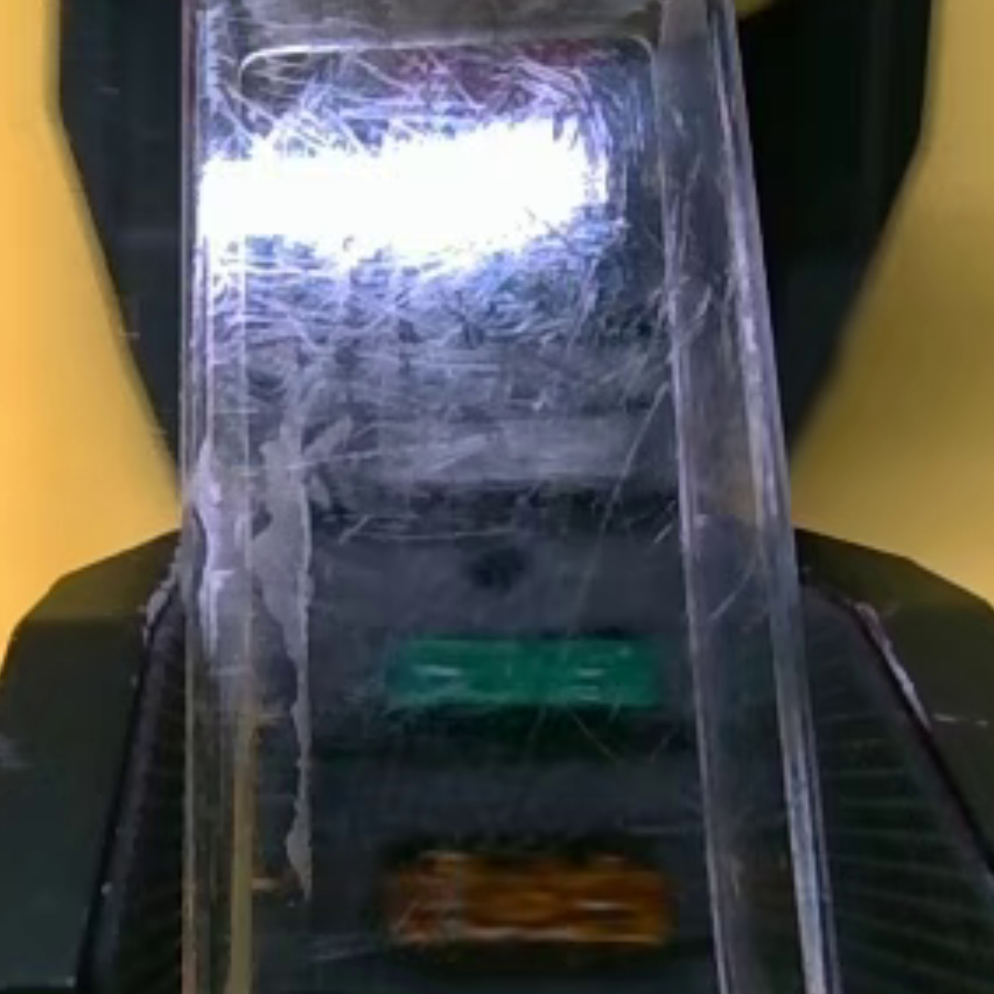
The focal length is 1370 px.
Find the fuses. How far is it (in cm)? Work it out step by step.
Location: (526, 673)
Edge pixels: (386, 675), (656, 675)
Apparent size = 656 − 386 = 270 px
True size ≈ 1.8 cm
Distance = focal length × true size ÷ apparent size = 1370 × 1.8 ÷ 270 = 9.1 cm
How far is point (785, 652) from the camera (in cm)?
8.7
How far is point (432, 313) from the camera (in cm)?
9.6
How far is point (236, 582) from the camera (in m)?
0.093
